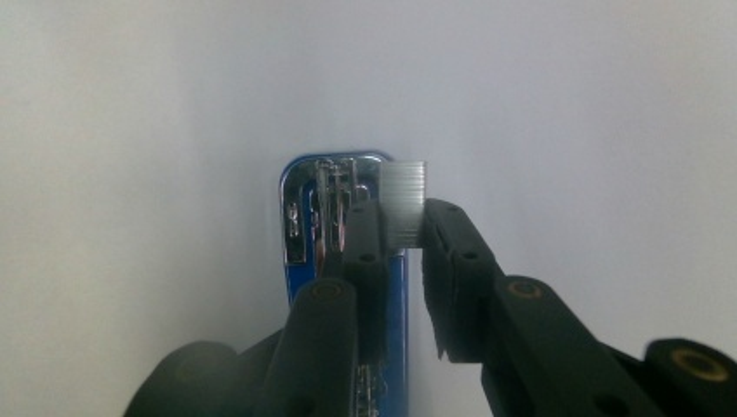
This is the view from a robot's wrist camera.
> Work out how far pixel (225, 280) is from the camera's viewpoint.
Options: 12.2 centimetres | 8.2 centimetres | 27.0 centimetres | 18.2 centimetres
18.2 centimetres
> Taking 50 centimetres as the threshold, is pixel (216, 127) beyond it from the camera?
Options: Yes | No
No
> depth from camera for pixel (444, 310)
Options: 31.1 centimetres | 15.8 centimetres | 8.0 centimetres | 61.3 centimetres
8.0 centimetres
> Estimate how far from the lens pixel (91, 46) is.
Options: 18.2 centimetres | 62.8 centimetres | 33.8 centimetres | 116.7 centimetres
18.2 centimetres
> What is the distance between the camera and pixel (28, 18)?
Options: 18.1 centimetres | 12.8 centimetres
18.1 centimetres
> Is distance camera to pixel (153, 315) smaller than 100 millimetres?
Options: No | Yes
No
